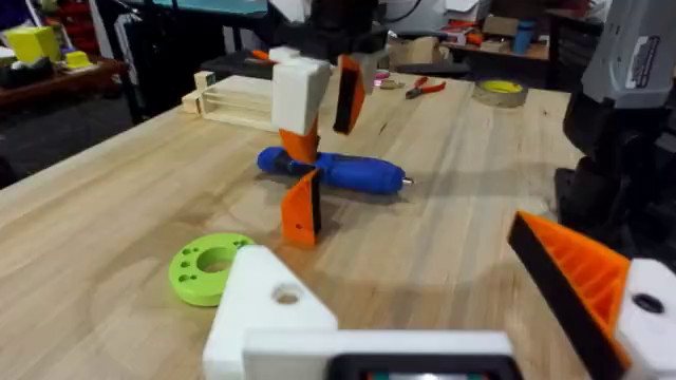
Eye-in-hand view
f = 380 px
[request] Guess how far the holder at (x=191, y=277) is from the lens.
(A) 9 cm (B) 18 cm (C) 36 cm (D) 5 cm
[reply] C
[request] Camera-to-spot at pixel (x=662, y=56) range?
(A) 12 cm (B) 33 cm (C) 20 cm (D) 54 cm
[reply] B
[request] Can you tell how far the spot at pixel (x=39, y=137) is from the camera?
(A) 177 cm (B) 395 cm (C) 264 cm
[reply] C
